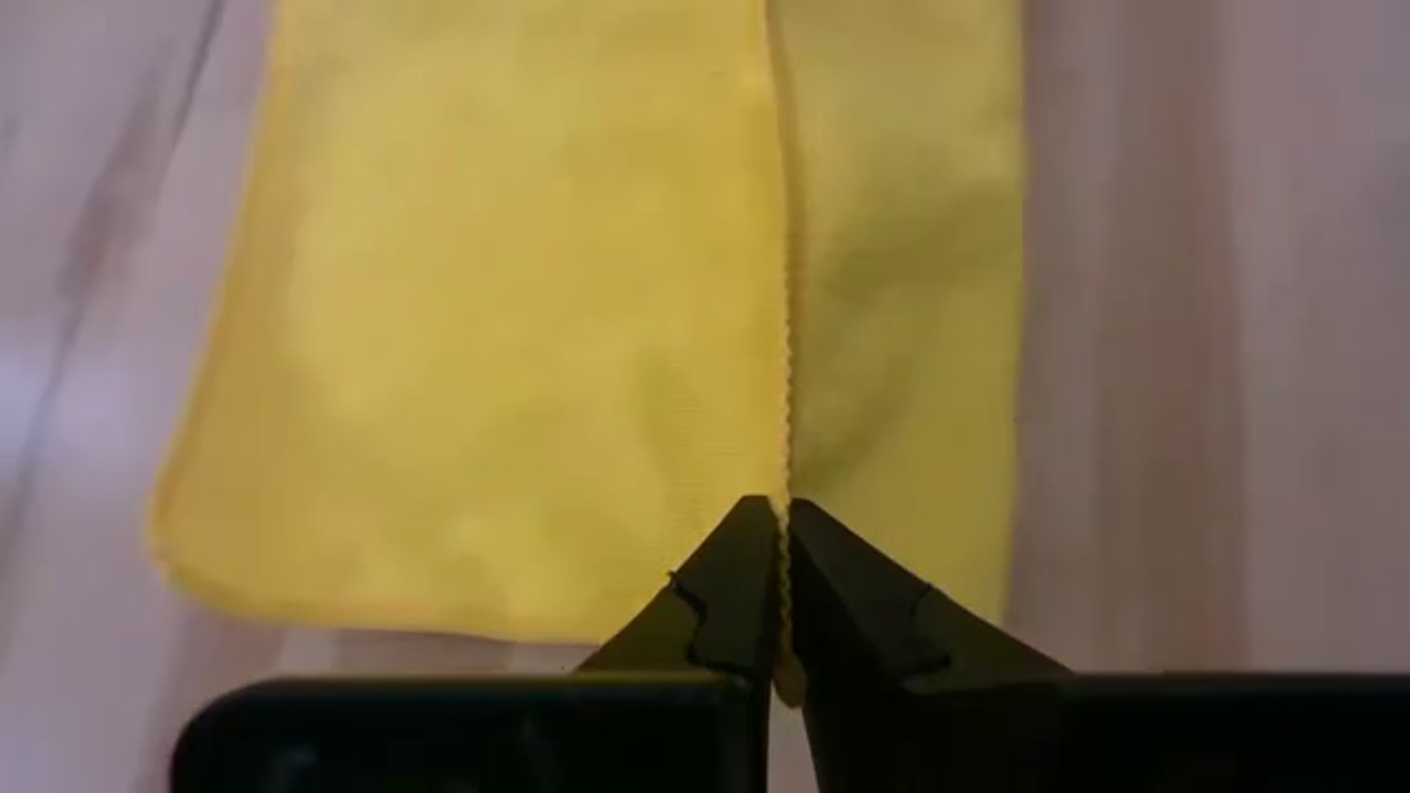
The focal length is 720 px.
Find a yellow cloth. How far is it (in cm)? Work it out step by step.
Position in the image: (487, 421)
Opposite edges: (219, 320), (1014, 320)
Apparent size = 1014 − 219 = 795 px
True size ≈ 20.9 cm
Depth = focal length × true size / apparent size = 720 × 20.9 / 795 = 18.9 cm
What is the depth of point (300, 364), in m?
0.189
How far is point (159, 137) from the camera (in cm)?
21.2
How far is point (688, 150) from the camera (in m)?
0.184
